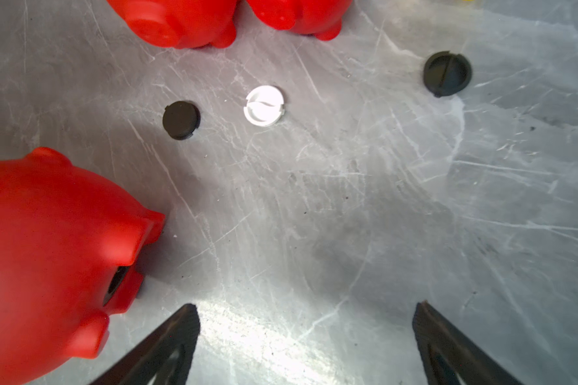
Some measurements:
lateral move to align with the red piggy bank at [77, 230]: 127 millimetres to the left.
in-hand camera vertical offset from the tool axis to the red piggy bank at [77, 230]: 16 millimetres up.
the red piggy bank at [77, 230] z-depth: 121 millimetres.
